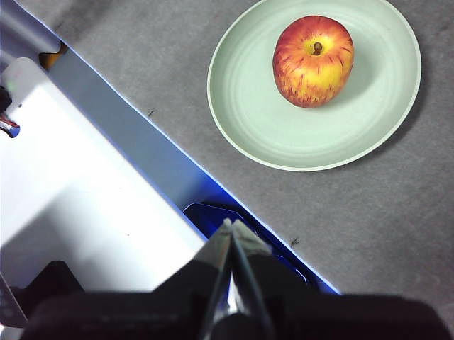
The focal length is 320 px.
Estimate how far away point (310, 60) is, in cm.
26.3
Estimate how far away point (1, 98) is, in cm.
43.5
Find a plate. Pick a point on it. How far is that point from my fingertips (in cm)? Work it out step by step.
Where the fingertips would meet: at (232, 230), depth ≈ 13.4 cm
Plate: at (284, 136), depth ≈ 32.2 cm
Ahead = object depth − fingertip depth = 32.2 − 13.4 = 18.8 cm
Right of the fingertips ≈ 5.3 cm
Down from the fingertips ≈ -5.9 cm
Distance = √(ahead² + right² + down²) = √(18.8² + 5.3² + (-5.9)²) = 20.4 cm
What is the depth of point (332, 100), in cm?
31.7
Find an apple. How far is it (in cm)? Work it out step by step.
Pixel: (314, 52)
Edges: (275, 49), (349, 74)
Size in the image = √((349 − 275)² + (74 − 49)²) = 78 px
Actual size ≈ 6.6 cm
Depth = focal length × actual size / size in the image = 320 × 6.6 / 78 = 27.1 cm
